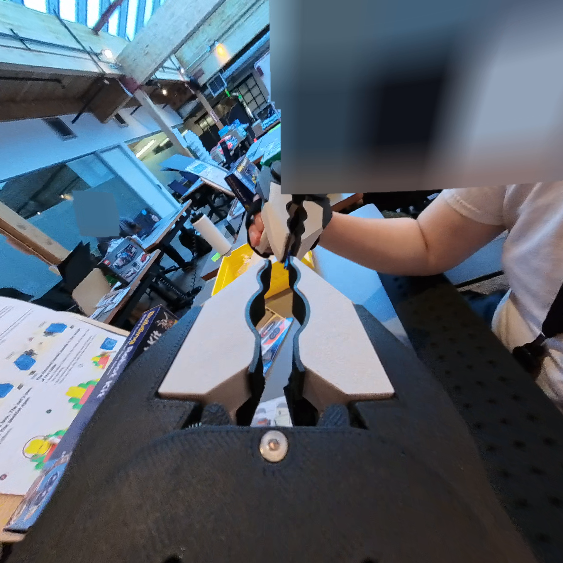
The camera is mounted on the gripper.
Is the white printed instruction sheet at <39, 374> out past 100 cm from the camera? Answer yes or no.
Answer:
no
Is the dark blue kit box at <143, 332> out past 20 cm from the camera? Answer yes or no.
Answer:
yes
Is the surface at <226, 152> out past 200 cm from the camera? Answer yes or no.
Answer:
yes
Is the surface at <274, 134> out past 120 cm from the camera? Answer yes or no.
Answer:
yes
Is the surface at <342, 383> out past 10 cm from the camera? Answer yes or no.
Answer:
no
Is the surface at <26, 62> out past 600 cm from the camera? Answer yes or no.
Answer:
no
